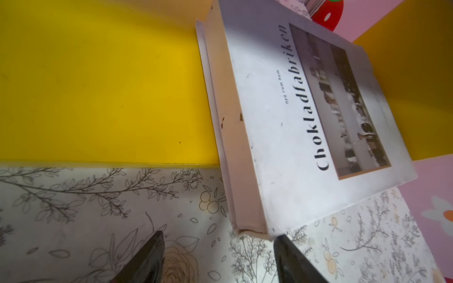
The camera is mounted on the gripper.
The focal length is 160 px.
Query: Where does the white book at (294,117) sit laterally compared with the fingertips?
a) right: 5.5 cm b) left: 5.5 cm
Result: a
Query: For the tool to point directly at the white book at (294,117), does it move up or down in the camera picture?
a) up b) down
Result: a
Query: How far forward of the tool tip is the white book at (294,117), along the tool axis?
a) 10.9 cm b) 23.9 cm c) 52.2 cm d) 5.0 cm
Result: d
